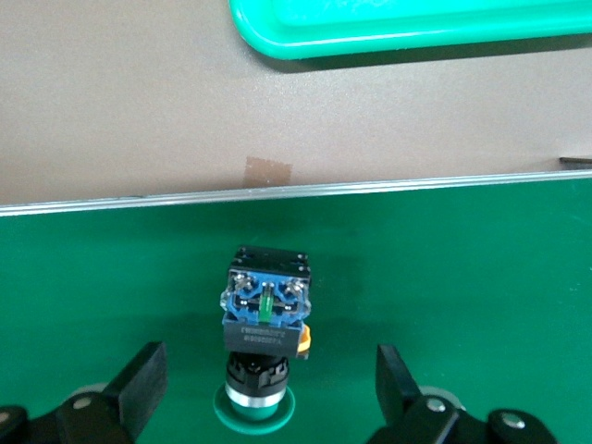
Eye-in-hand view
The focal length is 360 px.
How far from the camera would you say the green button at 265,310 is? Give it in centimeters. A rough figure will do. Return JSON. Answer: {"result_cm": 13}
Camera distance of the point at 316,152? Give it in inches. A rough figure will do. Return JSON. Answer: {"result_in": 9}
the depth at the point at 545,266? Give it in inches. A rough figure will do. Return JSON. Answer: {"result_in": 7}
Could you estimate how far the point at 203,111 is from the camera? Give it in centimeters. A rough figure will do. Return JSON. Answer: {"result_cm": 22}
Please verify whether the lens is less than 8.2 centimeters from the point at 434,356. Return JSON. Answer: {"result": false}
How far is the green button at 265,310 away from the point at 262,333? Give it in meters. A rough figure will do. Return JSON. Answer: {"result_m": 0.01}
